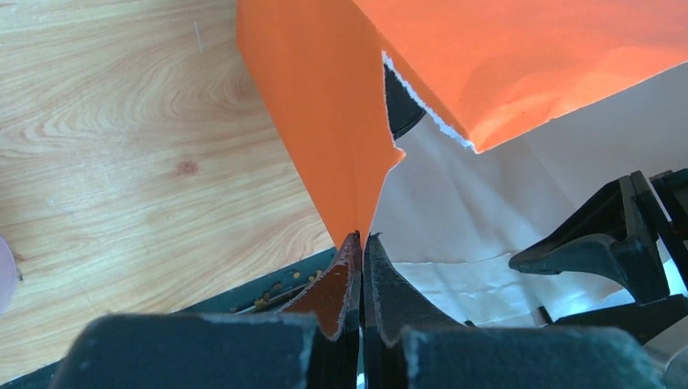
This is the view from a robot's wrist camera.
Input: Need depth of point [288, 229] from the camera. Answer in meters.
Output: The camera is 0.375 meters from point [288, 229].
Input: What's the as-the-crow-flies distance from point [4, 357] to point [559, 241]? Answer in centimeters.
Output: They're about 39.5 centimeters apart.
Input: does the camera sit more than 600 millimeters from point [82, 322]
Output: Nope.
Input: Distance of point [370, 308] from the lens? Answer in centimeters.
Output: Maybe 8.1 centimeters.
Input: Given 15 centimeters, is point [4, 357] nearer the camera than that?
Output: Nope.
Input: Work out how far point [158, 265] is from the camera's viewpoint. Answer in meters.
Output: About 0.336 meters from the camera.
